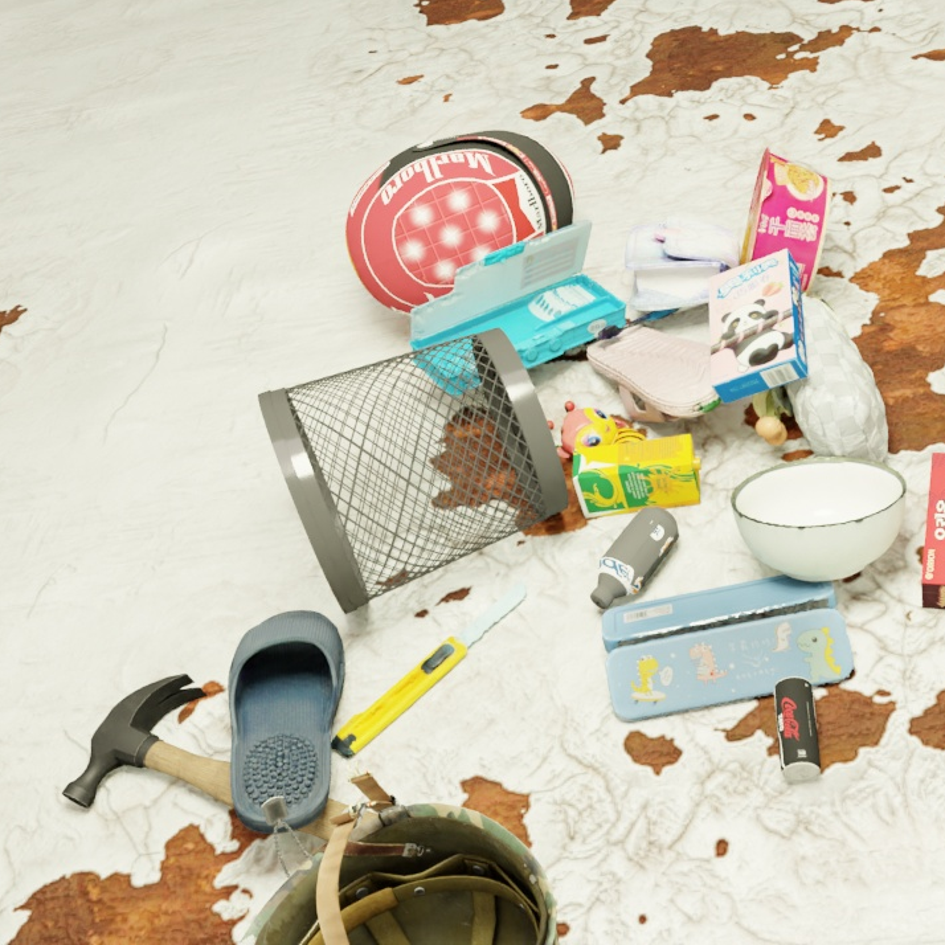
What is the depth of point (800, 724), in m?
0.960
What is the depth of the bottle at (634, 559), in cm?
111.8
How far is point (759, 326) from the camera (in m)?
1.151
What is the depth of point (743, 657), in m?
1.018
